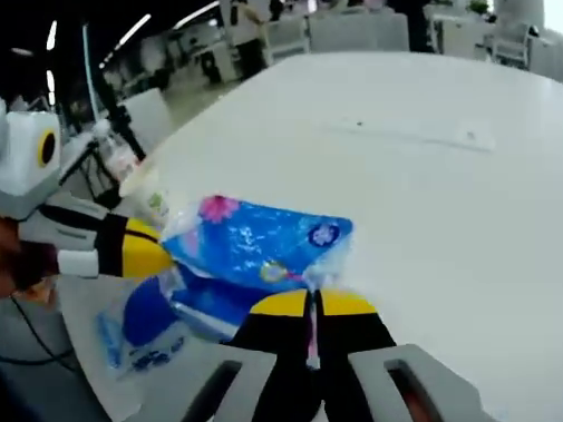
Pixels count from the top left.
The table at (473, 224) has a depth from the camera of 19.0 centimeters.
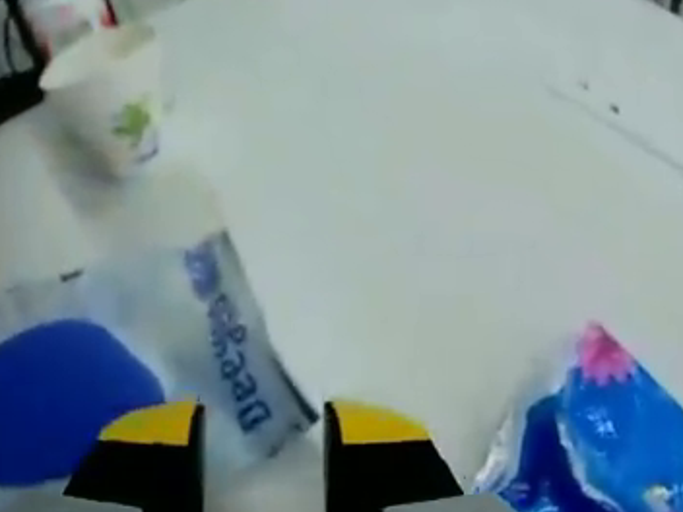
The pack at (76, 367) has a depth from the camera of 14.1 centimeters.
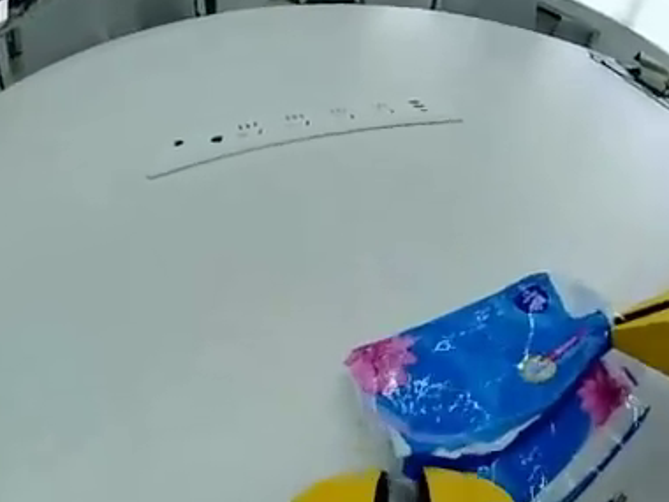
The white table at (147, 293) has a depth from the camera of 18.7 centimeters.
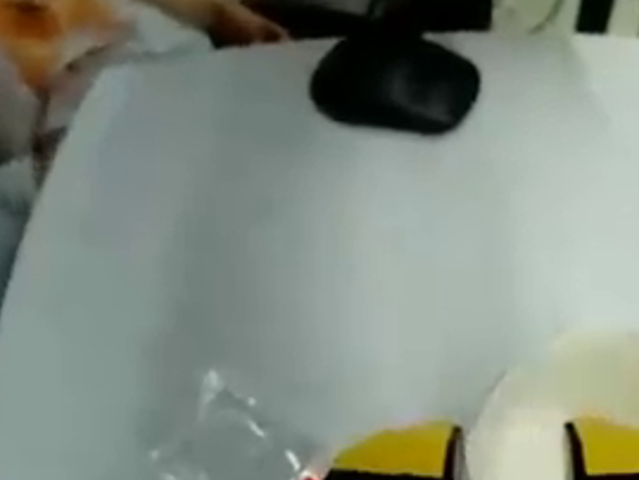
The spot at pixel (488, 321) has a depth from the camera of 20.5 centimeters.
